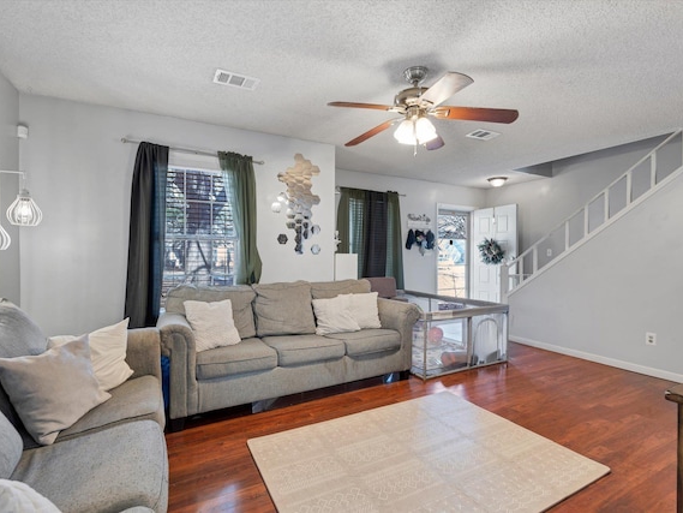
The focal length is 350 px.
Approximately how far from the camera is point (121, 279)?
3.39 m

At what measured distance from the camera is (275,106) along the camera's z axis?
3.23 m

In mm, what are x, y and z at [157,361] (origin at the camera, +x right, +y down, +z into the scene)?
(-1177, 668, 2232)

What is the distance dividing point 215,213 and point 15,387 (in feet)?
8.46

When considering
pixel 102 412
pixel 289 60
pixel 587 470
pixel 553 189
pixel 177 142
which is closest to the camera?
pixel 102 412

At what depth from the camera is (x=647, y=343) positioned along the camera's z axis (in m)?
3.79

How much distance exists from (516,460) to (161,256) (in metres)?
3.35

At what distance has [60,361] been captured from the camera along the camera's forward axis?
1.68m

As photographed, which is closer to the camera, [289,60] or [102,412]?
[102,412]

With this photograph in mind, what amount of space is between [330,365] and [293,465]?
1079 mm

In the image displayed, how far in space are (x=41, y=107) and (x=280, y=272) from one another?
8.76 ft

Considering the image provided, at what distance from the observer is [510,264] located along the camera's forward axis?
5275 mm

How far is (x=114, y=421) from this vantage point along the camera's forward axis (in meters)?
1.64

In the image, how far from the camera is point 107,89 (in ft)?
9.59

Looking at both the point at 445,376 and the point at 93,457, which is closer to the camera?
the point at 93,457

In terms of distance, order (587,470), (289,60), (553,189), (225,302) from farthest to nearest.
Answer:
(553,189) > (225,302) > (289,60) > (587,470)

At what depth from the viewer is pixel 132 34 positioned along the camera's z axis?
217cm

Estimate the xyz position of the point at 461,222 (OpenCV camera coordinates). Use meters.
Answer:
(2.44, -0.69, 7.11)

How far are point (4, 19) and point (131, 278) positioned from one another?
2037 mm

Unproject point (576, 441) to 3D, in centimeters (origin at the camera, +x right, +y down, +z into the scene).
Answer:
(159, 125, 238)

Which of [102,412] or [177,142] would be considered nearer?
[102,412]

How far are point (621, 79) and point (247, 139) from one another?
3408mm

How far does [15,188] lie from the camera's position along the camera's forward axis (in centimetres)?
299
